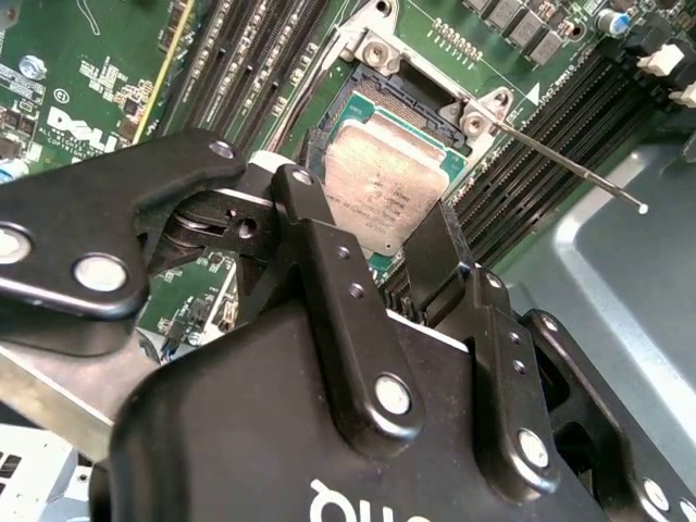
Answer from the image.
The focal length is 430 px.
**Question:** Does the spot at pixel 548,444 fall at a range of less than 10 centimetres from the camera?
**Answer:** Yep.

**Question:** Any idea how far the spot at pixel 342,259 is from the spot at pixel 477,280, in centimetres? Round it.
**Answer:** 5 centimetres.

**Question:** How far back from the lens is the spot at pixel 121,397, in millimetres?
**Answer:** 61 millimetres.

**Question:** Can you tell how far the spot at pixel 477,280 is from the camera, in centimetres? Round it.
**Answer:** 12 centimetres.

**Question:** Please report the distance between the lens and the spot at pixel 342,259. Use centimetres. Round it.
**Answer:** 9 centimetres.

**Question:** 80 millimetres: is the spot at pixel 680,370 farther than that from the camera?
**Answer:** Yep.

